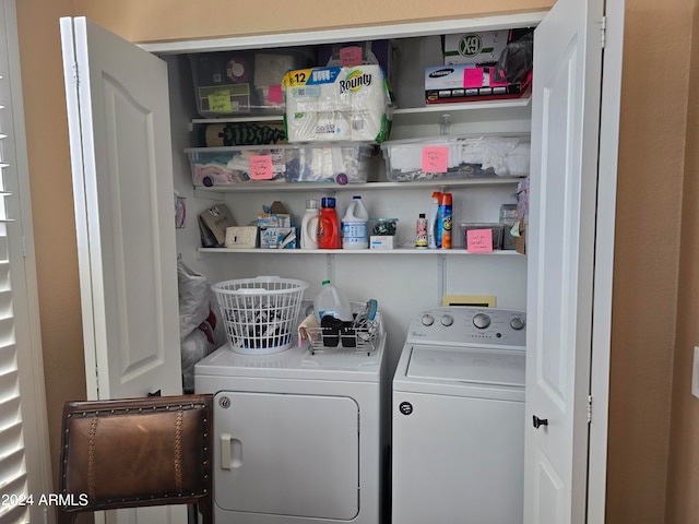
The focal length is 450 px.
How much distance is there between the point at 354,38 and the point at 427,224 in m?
0.93

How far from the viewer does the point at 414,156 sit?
198 cm

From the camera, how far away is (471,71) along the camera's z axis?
74.3 inches

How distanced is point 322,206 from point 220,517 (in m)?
1.46

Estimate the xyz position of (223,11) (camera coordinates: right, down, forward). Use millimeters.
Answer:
(-439, -872, 1559)

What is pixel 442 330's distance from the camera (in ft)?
6.92

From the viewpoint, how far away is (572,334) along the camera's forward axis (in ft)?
3.33

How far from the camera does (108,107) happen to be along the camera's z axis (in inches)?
51.9

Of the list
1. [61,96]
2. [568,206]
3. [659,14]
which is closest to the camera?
[568,206]

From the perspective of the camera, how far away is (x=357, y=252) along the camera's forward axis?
2.20m

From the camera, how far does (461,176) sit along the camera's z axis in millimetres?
1990

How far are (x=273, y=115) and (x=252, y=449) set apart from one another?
1485 mm

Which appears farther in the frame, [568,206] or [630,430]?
[630,430]

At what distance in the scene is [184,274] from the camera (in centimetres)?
197

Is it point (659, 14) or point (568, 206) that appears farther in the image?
point (659, 14)

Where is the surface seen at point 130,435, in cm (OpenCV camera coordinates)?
(-59, 47, 121)

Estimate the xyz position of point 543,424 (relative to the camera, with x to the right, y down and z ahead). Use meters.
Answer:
(0.54, 0.45, 1.25)

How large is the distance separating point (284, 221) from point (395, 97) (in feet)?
2.75

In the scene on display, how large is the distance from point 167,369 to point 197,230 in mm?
860

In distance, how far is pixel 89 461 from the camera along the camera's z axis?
1.19m

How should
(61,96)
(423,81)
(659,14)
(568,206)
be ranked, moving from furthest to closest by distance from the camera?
(423,81)
(61,96)
(659,14)
(568,206)

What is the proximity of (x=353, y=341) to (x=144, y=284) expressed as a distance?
0.90 m

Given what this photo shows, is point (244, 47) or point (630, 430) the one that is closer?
point (630, 430)
